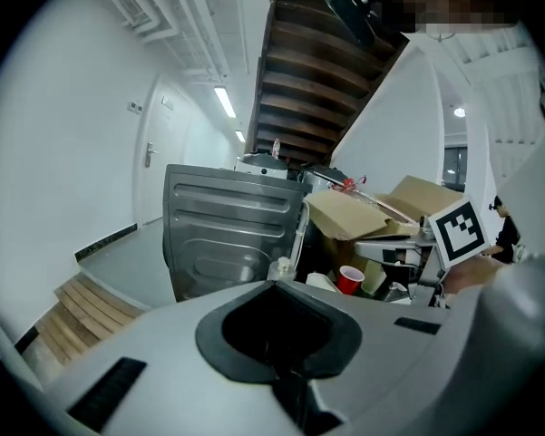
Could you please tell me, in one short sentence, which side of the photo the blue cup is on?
The cup is actually red, and it is on the right side of the photo.
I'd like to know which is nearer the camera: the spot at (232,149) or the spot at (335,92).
the spot at (335,92)
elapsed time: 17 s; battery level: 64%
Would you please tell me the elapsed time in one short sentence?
The elapsed time is 17 s.
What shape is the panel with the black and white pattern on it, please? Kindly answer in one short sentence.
The patterned panel is square.
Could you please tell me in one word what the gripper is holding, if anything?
Nothing.
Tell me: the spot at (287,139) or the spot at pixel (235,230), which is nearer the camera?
the spot at pixel (235,230)
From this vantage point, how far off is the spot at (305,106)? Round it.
~1.4 metres
